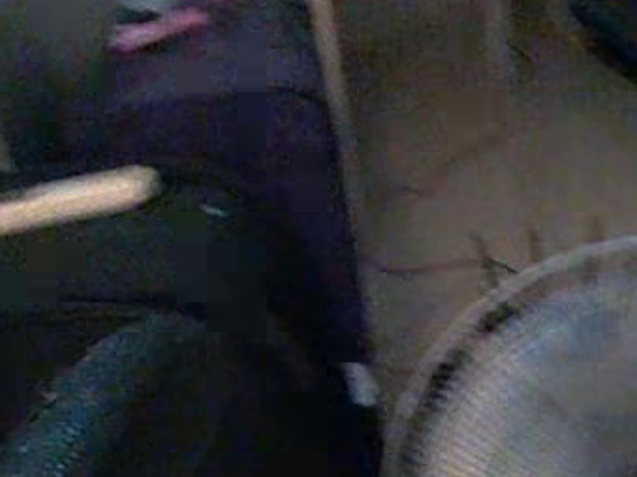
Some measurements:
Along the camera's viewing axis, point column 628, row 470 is 0.538 meters out.
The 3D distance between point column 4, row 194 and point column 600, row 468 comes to 0.486 meters.
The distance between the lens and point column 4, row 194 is 0.584 meters.
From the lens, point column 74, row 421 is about 0.072 meters away.
